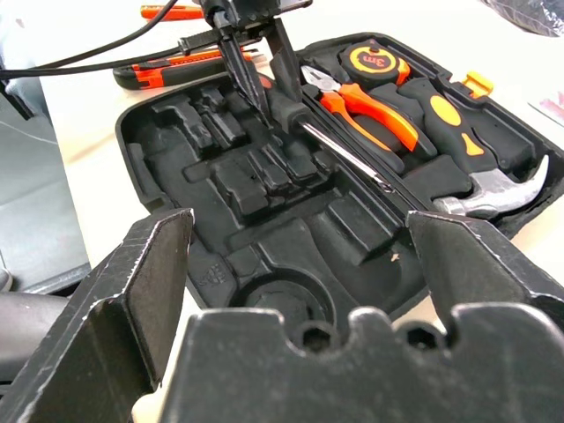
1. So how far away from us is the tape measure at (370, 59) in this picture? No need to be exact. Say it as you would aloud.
three hundred twenty-seven millimetres
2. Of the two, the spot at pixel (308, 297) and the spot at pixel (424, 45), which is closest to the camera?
the spot at pixel (308, 297)
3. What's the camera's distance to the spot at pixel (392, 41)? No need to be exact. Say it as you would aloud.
three hundred forty-three millimetres
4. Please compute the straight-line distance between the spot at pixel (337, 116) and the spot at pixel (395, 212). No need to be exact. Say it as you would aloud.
ninety-six millimetres
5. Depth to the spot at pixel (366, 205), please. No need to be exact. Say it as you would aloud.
two hundred forty millimetres
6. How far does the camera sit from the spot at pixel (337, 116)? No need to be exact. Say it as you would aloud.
two hundred eighty millimetres
